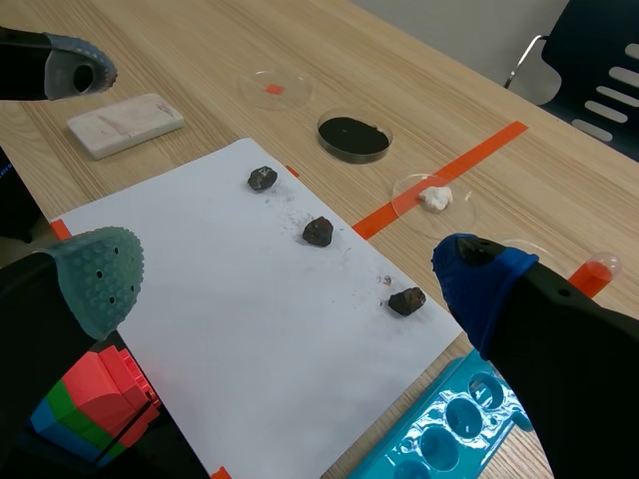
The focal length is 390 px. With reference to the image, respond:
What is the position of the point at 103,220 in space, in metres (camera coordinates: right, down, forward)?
(-0.197, -0.015, 0.344)

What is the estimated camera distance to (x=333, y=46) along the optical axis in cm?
60.0

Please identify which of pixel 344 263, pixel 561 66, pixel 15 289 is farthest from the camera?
pixel 561 66

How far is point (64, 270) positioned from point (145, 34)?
0.587 meters

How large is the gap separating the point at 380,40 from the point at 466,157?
28.9 centimetres

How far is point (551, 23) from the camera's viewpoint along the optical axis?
1013 mm

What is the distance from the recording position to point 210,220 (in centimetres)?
35.9

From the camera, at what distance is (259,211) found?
37.4cm

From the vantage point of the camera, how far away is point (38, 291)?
78 millimetres

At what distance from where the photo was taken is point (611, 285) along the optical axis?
37.5 cm

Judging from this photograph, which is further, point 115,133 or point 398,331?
point 115,133

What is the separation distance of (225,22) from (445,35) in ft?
2.538

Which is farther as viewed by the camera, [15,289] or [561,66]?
[561,66]

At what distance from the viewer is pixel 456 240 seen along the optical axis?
0.106m

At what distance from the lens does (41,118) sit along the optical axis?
1.362 ft

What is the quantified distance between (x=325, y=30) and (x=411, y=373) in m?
0.559

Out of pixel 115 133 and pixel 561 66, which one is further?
pixel 561 66

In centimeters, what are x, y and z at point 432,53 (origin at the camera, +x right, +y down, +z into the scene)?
(17.4, -30.0, 63.1)

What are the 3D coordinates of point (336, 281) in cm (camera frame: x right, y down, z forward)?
(0.9, 3.8, 33.6)

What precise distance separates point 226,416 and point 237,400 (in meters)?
0.012

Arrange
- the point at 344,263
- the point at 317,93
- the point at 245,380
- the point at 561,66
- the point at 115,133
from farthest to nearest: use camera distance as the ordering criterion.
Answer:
the point at 561,66 > the point at 317,93 > the point at 115,133 > the point at 344,263 > the point at 245,380

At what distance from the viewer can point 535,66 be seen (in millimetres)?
1078

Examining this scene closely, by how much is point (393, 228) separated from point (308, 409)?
0.189 metres
